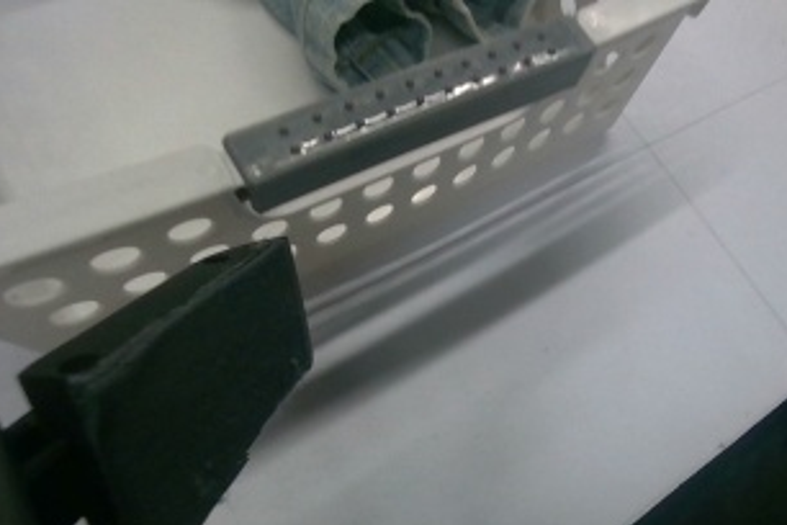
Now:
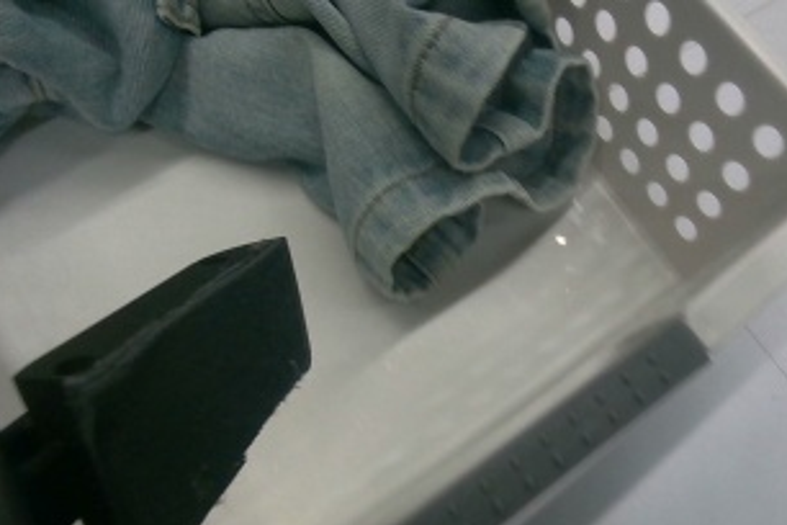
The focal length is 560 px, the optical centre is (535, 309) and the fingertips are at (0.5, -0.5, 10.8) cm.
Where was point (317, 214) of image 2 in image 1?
[275, 28]
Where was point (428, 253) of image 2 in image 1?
[375, 64]
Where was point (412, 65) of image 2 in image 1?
out of view
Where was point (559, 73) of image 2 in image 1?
out of view
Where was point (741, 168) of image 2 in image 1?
out of view
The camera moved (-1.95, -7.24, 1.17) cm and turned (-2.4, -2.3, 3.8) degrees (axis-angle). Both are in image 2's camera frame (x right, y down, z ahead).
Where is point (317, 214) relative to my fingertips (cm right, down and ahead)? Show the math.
In image 1: (275, 28)
Lens distortion: small
Corrected for the turn = (275, 28) rotated by (2.4, 2.3, -3.8) degrees = (278, 21)
Disparity in y = 21 - 214 = -193 px
Pixels from centre = 21 - 309 = -288 px
Depth = (focal length · move down - pixels from centre · move ahead) / disparity = (560 · (-7.24) - (-288) · 1.17) / (-193) = (-4054.4 - (-336.96)) / (-193) = -3717.44 / (-193) = 19.3 cm
Right of the camera = (x - centre x) · depth / focal length = (317 - 535) · 19.3 / 560 = -7.5 cm
Down from the camera = (y - centre y) · depth / focal length = (214 - 309) · 19.3 / 560 = -3.3 cm
From the fingertips = (right, down, depth) - fingertips = (-7.5, -3.3, 19.3) - (0.5, -0.5, 10.8) = (-8.0, -2.8, 8.5) cm
Would the fingertips close on that exact spot? no
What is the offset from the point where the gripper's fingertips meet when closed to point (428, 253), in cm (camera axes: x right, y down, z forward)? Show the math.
In image 1: (375, 64)
Lens distortion: small
Corrected for the turn = (375, 64) rotated by (2.4, 2.3, -3.8) degrees = (380, 49)
Disparity in y = 49 - 253 = -204 px
Pixels from centre = 49 - 309 = -260 px
Depth = (focal length · move down - pixels from centre · move ahead) / disparity = (560 · (-7.24) - (-260) · 1.17) / (-204) = (-4054.4 - (-304.2)) / (-204) = -3750.2 / (-204) = 18.4 cm
Right of the camera = (x - centre x) · depth / focal length = (428 - 535) · 18.4 / 560 = -3.5 cm
Down from the camera = (y - centre y) · depth / focal length = (253 - 309) · 18.4 / 560 = -1.8 cm
From the fingertips = (right, down, depth) - fingertips = (-3.5, -1.8, 18.4) - (0.5, -0.5, 10.8) = (-4.0, -1.3, 7.6) cm
Would the fingertips close on that exact spot? no
